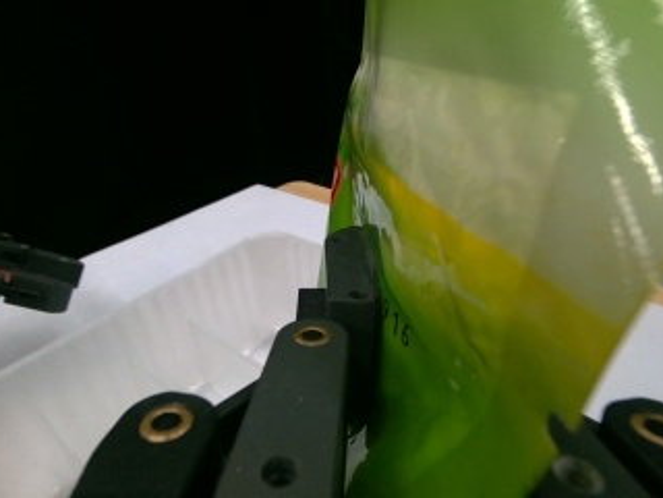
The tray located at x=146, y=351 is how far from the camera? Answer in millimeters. 295 millimetres
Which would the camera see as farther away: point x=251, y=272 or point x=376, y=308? point x=251, y=272
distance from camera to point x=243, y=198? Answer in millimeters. 643 millimetres
